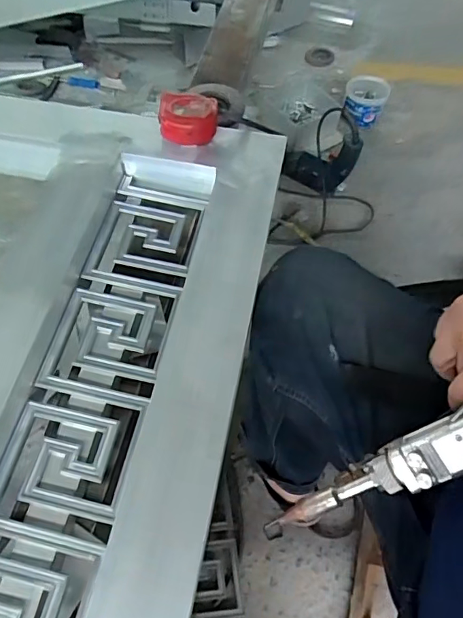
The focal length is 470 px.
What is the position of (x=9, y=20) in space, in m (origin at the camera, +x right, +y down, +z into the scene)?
(-0.515, -0.669, 1.069)

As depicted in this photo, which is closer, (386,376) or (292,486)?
(386,376)

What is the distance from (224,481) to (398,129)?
3.896 ft

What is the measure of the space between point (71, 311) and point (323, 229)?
2.784ft

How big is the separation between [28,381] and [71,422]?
60 millimetres

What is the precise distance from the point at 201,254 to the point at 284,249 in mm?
699

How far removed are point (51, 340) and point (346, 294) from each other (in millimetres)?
297

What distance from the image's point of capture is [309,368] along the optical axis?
1.635ft

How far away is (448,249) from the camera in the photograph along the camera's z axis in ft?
3.83

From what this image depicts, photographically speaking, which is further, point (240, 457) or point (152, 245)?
point (240, 457)

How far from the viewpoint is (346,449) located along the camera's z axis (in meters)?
0.48

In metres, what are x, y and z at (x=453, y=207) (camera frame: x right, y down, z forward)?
(0.571, -0.263, 1.271)

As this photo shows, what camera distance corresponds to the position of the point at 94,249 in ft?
1.69

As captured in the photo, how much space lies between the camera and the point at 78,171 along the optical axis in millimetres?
529

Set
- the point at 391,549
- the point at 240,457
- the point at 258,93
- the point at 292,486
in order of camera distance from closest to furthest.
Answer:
the point at 391,549
the point at 292,486
the point at 240,457
the point at 258,93

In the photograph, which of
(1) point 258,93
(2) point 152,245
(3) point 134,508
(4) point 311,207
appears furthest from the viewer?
(1) point 258,93

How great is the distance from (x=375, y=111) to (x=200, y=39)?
55.7cm

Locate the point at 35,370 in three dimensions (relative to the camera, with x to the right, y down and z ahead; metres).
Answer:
(-0.190, 0.060, 0.440)

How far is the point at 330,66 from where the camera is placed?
1595 millimetres

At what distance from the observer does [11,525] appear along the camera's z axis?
1.206ft

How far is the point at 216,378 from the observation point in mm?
417

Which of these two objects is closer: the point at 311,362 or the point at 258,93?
the point at 311,362

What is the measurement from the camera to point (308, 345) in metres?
0.49
